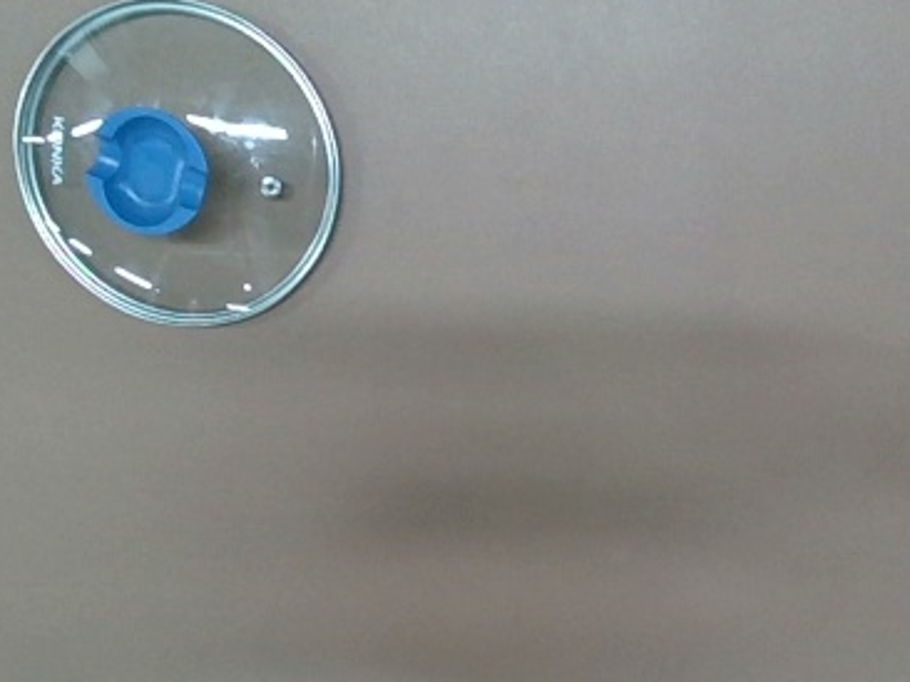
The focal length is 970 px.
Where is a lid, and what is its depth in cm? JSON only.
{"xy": [177, 160], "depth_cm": 48.4}
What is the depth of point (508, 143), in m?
0.523
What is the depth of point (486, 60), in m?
0.509
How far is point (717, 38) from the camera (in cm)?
50.8
